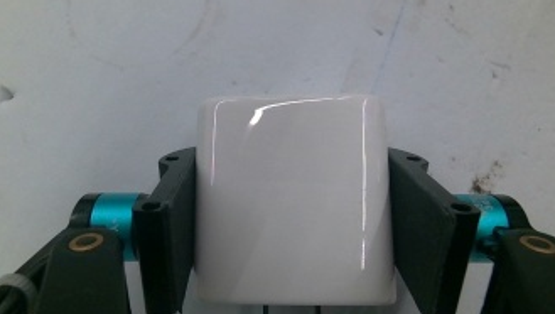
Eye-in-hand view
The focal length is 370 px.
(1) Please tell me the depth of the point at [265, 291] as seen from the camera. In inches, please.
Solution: 2.9 in
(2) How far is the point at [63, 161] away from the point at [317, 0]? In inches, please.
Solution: 4.0 in
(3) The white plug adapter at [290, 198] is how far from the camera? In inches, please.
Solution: 3.0 in
